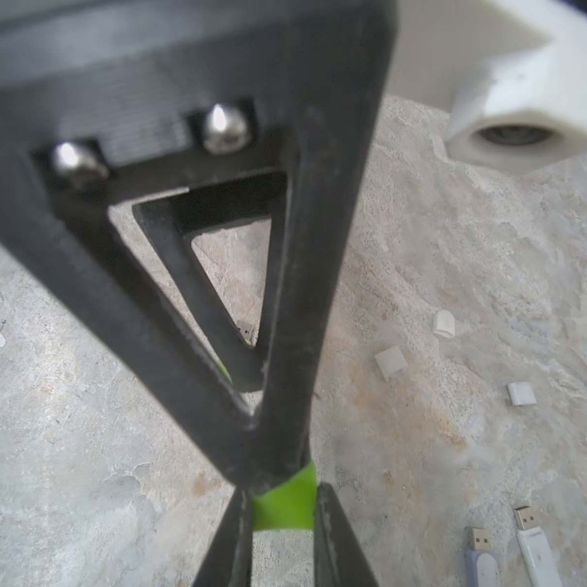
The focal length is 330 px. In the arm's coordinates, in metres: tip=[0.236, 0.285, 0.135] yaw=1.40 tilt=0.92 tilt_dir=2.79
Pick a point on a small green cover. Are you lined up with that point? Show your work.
Small green cover: at (284, 502)
Spot straight below the gripper: (284, 498)
Offset right in the picture ≈ -0.003 m
Offset up in the picture ≈ 0.000 m
Picture right, in the arm's axes = (cos(yaw), sin(yaw)) = (cos(1.40), sin(1.40)) = (0.170, 0.985)
Picture up, in the arm's axes = (-sin(yaw), cos(yaw)) = (-0.985, 0.170)
Move = offset right × picture right + offset up × picture up = -0.003 × (0.170, 0.985) + 0.000 × (-0.985, 0.170) = (-0.001, -0.003) m
Target = tip + move = (0.236, 0.285) + (-0.001, -0.003) = (0.235, 0.282) m
Distance to move = √((-0.001)² + (-0.003)²) = 0.003 m
Lined up (within 0.02 m)? 0.003 < 0.02, so yes
